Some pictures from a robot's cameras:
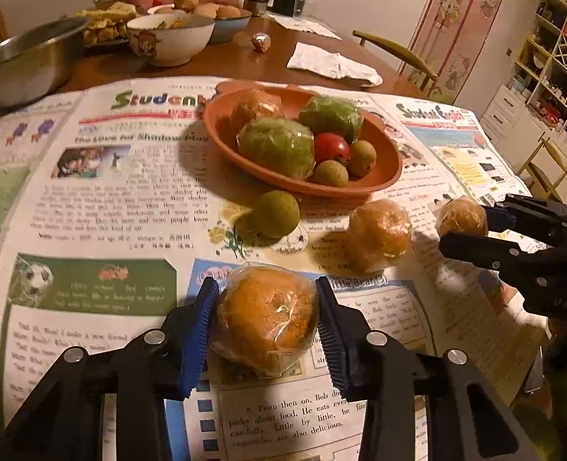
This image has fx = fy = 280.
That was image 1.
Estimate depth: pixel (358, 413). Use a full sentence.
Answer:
Relative to the camera, pixel (358, 413) sits at a depth of 4.4 in.
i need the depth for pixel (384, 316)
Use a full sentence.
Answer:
The camera sees pixel (384, 316) at a depth of 5.9 in.
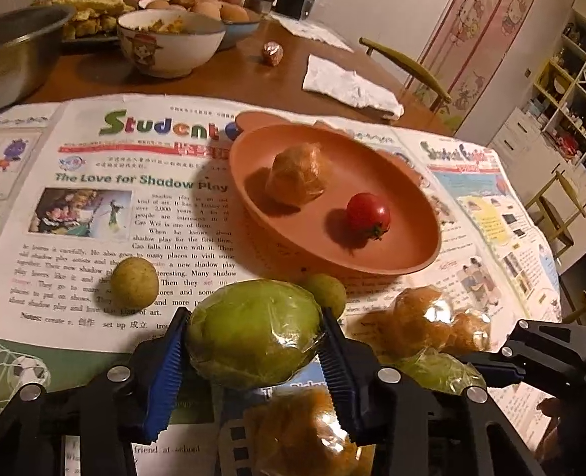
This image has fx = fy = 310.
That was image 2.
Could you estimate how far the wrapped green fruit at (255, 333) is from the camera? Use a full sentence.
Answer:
Judging by eye, the wrapped green fruit at (255, 333) is 3.7 in from the camera.
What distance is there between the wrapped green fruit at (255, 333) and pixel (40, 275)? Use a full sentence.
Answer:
Between the wrapped green fruit at (255, 333) and pixel (40, 275), the distance is 4.5 in.
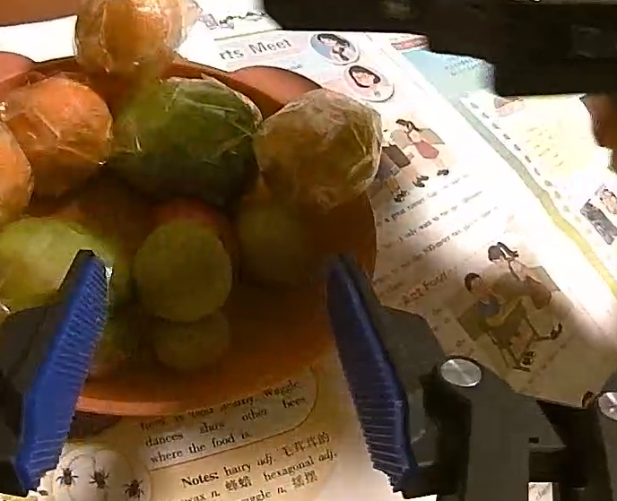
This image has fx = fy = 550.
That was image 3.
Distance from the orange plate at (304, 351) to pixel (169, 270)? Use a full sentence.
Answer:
Measured point to point, pixel (169, 270) and the orange plate at (304, 351) are 1.9 in apart.
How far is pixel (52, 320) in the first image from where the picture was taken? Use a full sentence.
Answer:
The camera depth at pixel (52, 320) in the first image is 3.9 in.
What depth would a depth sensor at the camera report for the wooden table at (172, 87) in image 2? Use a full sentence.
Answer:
From where the picture was taken, the wooden table at (172, 87) in image 2 is about 10.4 in away.
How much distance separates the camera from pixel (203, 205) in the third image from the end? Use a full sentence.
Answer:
The camera is separated from pixel (203, 205) in the third image from the end by 6.5 in.
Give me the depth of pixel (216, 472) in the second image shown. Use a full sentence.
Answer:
Seen from the camera, pixel (216, 472) in the second image shown lies at a depth of 3.9 in.
